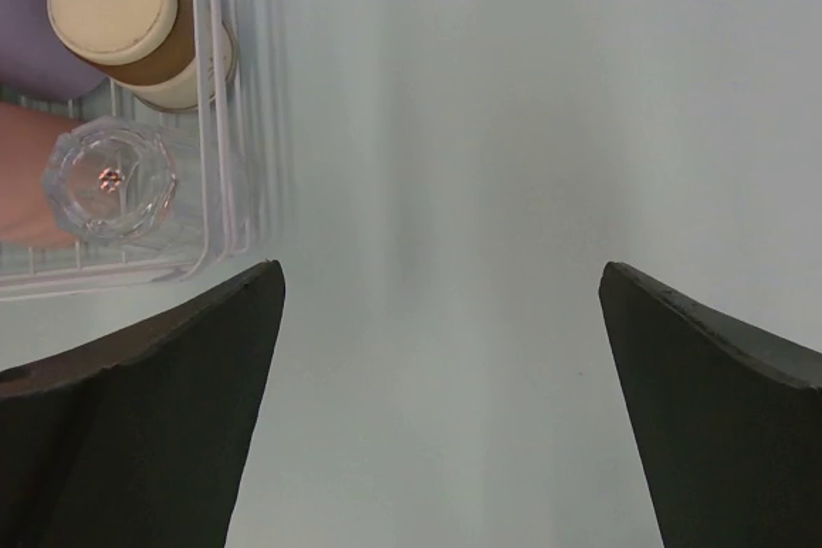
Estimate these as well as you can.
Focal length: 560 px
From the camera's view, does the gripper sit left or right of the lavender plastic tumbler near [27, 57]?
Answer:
right
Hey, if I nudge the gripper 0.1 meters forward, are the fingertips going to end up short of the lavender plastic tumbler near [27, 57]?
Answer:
yes
